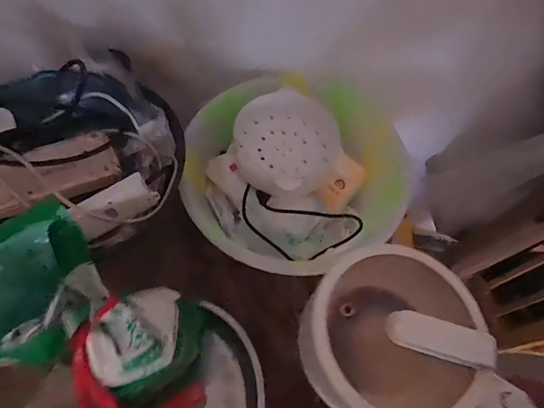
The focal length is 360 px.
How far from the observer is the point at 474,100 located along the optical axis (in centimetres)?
91.7

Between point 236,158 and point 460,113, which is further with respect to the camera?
point 460,113

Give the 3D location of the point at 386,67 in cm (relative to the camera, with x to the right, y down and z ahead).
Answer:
(35.2, -42.1, 111.1)

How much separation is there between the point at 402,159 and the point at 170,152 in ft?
1.41

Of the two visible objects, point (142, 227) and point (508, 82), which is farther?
point (508, 82)

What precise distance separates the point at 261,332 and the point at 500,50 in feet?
2.56

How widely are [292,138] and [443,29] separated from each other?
0.51m

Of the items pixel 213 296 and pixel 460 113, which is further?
pixel 460 113

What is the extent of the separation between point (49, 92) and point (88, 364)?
47.8 cm

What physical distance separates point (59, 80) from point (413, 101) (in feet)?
3.08

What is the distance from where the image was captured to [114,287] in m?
0.63

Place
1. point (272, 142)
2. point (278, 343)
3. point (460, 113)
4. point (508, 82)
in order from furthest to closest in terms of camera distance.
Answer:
1. point (460, 113)
2. point (508, 82)
3. point (272, 142)
4. point (278, 343)

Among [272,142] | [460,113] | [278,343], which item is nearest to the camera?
[278,343]

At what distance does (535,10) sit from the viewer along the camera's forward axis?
25.92 inches

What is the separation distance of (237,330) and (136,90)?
45.3cm

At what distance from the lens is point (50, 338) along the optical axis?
0.32 m

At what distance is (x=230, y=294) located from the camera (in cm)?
66.2

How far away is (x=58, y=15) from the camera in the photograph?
762 millimetres

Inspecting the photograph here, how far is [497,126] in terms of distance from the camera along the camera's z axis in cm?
89.9

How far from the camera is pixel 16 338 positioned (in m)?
0.34

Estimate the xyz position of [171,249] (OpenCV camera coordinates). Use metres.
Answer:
(-0.187, 0.085, 0.672)

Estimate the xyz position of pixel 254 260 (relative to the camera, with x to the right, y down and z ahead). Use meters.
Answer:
(-0.028, 0.091, 0.577)

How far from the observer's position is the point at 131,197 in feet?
1.80
